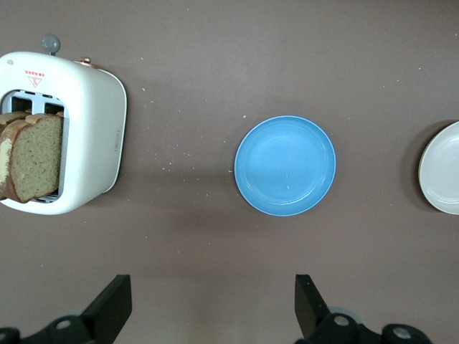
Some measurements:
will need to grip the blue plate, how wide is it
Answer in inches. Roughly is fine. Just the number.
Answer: 8
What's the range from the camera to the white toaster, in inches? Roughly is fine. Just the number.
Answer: 14
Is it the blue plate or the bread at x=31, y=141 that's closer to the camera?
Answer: bread
